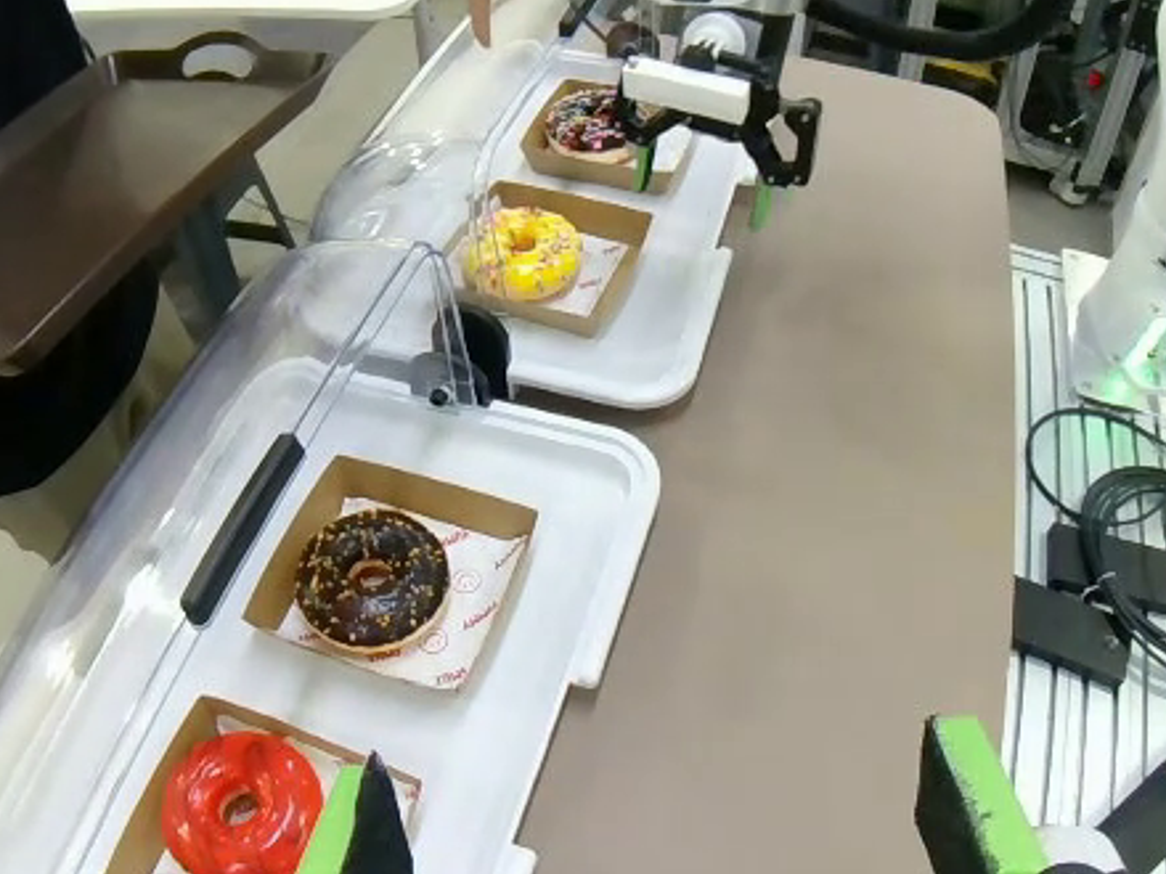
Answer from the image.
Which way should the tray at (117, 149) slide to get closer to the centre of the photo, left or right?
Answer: right
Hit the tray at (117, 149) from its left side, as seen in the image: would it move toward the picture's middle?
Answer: yes
